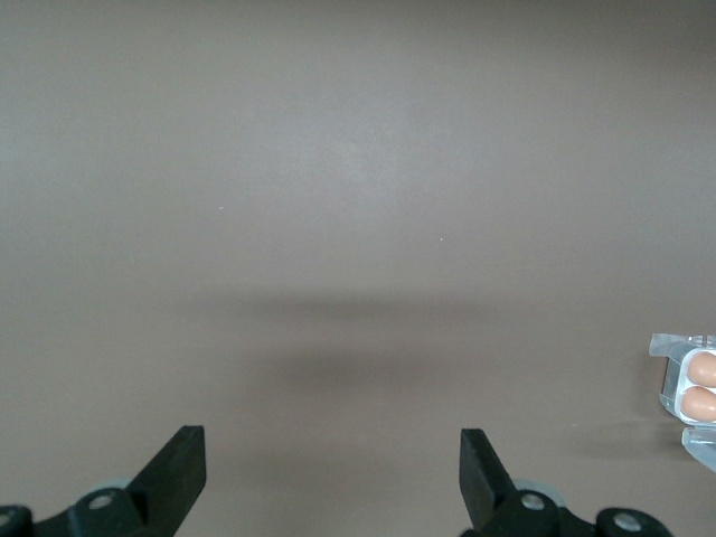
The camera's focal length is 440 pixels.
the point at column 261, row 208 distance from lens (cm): 53
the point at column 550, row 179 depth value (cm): 53
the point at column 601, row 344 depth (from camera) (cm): 56
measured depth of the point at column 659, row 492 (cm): 59
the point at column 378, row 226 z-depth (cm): 54
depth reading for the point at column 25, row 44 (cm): 51
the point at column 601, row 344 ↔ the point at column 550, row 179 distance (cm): 22
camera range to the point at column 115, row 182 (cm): 53
